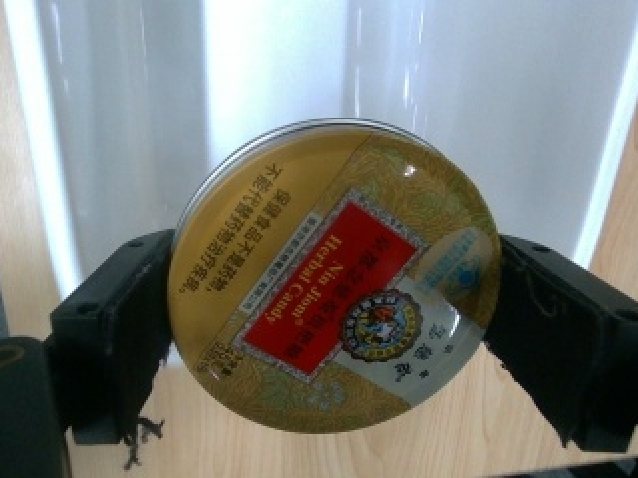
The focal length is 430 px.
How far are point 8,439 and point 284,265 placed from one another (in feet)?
0.16

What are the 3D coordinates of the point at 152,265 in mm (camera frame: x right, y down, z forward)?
(-32, 5, 81)

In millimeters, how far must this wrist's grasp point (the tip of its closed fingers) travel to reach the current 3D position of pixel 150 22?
173

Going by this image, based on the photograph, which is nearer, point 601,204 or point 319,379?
point 319,379

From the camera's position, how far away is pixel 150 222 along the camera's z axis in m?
0.24

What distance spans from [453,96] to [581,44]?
0.287 feet

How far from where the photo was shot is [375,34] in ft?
0.80

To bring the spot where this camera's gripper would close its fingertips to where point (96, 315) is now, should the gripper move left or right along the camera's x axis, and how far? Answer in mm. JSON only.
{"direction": "left", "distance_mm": 34}

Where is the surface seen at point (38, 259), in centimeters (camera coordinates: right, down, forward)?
(-16.0, 1.2, 23.5)

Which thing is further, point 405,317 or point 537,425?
point 537,425

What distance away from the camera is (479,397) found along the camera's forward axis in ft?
1.19

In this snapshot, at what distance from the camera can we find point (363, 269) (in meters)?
0.09

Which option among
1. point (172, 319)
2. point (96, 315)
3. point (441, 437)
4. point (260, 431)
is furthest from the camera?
point (441, 437)

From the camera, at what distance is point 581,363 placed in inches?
2.99

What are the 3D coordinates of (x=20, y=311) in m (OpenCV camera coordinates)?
(-0.176, 0.043, 0.242)

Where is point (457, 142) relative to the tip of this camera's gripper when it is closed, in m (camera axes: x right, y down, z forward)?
(0.086, -0.067, 0.166)

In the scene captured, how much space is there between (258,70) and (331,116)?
0.05 meters

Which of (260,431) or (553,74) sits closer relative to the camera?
(553,74)

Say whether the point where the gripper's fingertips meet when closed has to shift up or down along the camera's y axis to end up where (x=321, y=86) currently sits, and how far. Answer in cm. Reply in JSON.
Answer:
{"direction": "up", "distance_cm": 9.2}

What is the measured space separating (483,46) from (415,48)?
43 mm

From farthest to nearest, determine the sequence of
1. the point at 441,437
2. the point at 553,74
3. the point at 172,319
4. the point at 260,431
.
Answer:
the point at 441,437 → the point at 260,431 → the point at 553,74 → the point at 172,319

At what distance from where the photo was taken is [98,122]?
0.721ft

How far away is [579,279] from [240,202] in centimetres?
6.3

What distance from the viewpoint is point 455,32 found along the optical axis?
0.25m

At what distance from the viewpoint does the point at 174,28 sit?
0.21 meters

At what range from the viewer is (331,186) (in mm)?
79
